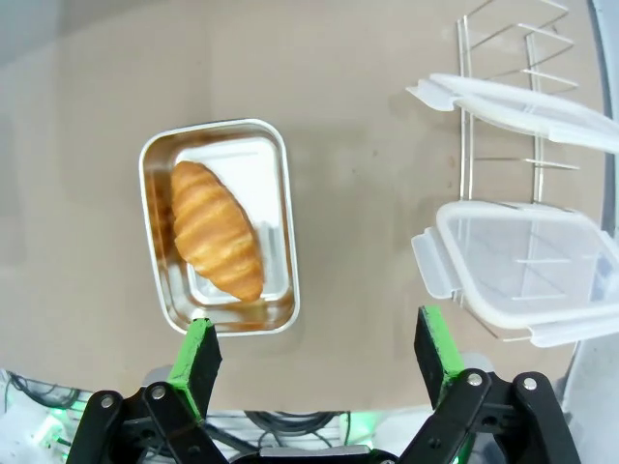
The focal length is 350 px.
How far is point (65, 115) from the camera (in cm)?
31.2
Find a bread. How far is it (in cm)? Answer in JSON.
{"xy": [216, 241], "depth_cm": 29.5}
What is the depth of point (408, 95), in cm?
31.0
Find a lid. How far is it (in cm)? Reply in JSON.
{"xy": [485, 101], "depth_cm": 17.7}
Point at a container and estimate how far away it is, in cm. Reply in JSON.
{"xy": [244, 150], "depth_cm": 31.9}
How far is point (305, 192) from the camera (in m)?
0.332
